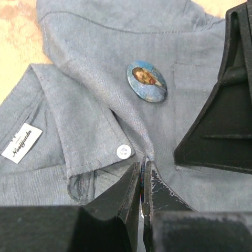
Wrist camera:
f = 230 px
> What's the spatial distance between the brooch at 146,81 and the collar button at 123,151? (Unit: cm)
~7.0cm.
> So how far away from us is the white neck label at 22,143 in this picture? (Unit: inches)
~7.4in.
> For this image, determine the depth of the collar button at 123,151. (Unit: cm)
~18.2cm.
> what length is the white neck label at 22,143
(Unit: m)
~0.032m.
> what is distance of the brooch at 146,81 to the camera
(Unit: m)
~0.208m.
